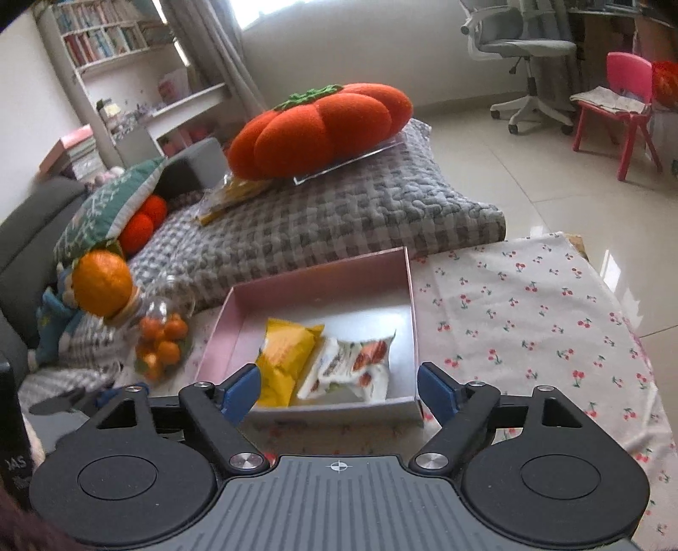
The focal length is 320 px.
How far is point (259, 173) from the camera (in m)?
0.541
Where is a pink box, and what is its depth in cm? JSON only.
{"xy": [361, 297], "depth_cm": 39.3}
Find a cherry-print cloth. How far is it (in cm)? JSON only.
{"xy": [514, 316], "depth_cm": 29.6}
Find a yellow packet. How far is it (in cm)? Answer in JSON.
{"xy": [286, 351], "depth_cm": 32.1}
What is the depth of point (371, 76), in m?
1.670
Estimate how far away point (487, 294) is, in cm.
32.9
